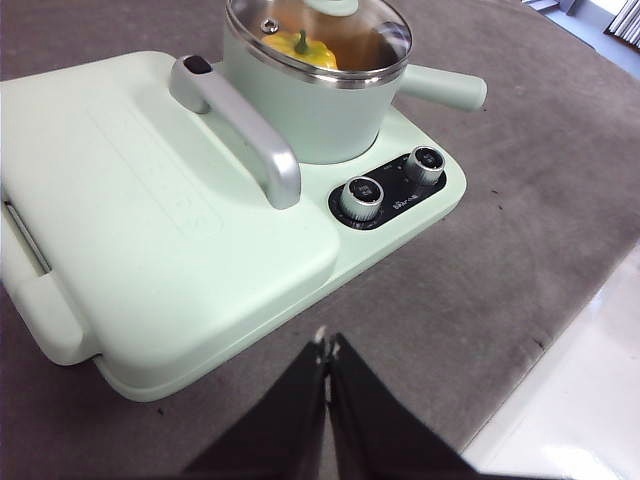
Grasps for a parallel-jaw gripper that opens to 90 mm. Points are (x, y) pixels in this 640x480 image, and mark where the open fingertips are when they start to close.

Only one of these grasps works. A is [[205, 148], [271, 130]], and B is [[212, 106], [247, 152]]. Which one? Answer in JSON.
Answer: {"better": "A", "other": "too_narrow"}

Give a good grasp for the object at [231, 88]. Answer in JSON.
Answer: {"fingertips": [[195, 157], [304, 149]]}

